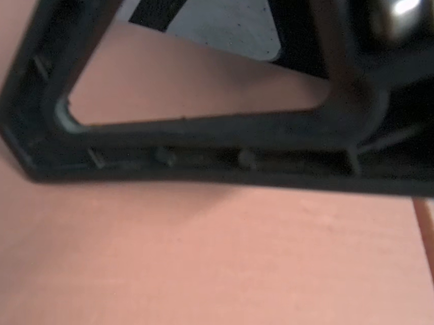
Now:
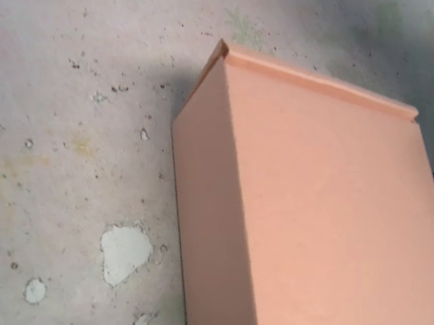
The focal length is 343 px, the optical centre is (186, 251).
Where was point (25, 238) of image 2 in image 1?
out of view
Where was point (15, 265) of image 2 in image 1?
out of view
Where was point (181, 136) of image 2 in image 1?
out of view
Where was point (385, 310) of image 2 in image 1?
out of view
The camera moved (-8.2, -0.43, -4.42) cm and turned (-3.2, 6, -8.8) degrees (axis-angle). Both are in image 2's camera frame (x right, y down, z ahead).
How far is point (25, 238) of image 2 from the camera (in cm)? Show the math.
Same point in image 1: out of view, so can't triangulate
Depth ≈ 11.3 cm
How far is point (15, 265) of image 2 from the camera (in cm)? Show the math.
Same point in image 1: out of view, so can't triangulate
Depth ≈ 10.9 cm
